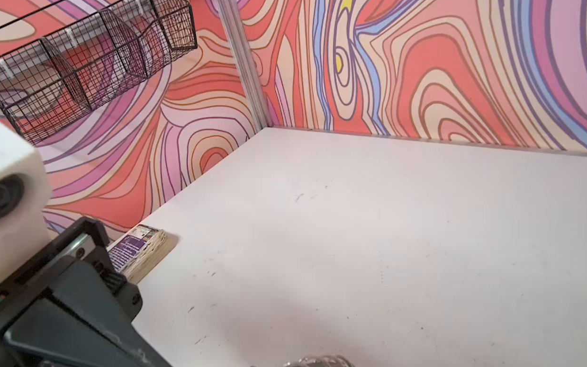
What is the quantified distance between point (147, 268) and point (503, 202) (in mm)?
536

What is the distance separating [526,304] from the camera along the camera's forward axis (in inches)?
13.96

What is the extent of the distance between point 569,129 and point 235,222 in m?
0.505

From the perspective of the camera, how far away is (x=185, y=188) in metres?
0.755

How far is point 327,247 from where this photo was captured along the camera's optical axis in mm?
477

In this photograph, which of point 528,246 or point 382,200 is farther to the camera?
point 382,200

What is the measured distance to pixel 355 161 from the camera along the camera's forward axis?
0.643 meters

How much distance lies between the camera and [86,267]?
145mm

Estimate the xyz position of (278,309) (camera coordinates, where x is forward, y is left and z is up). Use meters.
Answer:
(0.404, 0.022, -0.151)

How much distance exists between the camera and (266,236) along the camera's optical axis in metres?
0.528

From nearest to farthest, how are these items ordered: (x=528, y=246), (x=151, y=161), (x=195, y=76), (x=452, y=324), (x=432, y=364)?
1. (x=432, y=364)
2. (x=452, y=324)
3. (x=528, y=246)
4. (x=151, y=161)
5. (x=195, y=76)

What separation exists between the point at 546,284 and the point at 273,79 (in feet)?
2.171

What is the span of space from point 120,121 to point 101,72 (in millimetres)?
108

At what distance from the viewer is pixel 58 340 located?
4.66 inches

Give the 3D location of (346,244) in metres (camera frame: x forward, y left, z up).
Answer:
(0.474, -0.069, -0.082)

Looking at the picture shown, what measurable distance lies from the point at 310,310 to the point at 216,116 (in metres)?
0.580

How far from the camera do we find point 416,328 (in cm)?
35.3

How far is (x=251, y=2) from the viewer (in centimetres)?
76.3

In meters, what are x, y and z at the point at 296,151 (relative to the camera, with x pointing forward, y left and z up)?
(0.740, 0.001, 0.065)

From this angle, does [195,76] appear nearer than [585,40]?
No

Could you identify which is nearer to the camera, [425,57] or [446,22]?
[446,22]

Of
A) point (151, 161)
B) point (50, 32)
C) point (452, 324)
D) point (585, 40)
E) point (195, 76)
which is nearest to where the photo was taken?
point (452, 324)

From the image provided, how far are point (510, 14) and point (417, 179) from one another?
229 mm
